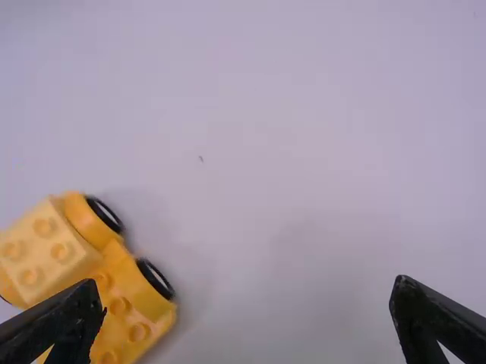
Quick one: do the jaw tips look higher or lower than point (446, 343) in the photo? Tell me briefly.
In the photo, the jaw tips appear higher than point (446, 343).
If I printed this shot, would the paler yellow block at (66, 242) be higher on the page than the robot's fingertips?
Yes.
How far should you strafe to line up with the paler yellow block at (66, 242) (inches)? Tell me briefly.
Probably 3 inches left.
